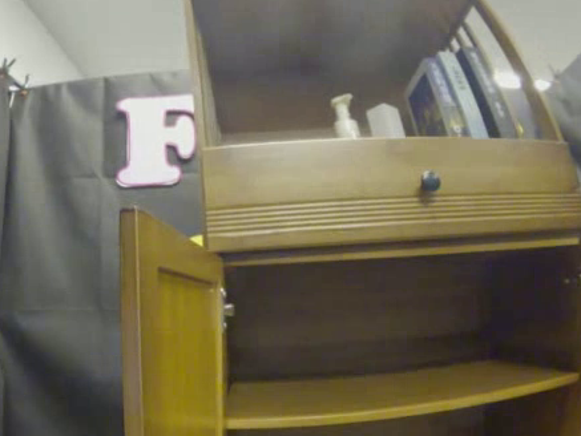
- camera to the point at 360,189 distance pls
Answer in inches. Tell me briefly.
- Its depth is about 16.0 in.
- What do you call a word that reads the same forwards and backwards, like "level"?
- A word that reads the same in both directions is called a palindrome.
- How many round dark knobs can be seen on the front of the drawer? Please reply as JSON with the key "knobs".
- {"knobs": 1}
- Out of the brown shoe cabinet at pixel 392,198 and the point at 184,99, which one is the farther away? Tell me briefly.
- It's the point at 184,99.
- By what amount is the point at 43,170 deeper than the point at 479,285? Answer in inches. Tell me briefly.
- Approximately 6.6 in.
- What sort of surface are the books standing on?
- They are standing on a shelf of a wooden cabinet, above a drawer.
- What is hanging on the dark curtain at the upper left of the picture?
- A white letter F
- So how far is the brown shoe cabinet at pixel 392,198 from the point at 43,170? Answer in inches. Tell me briefly.
- It comes to 31.1 in.
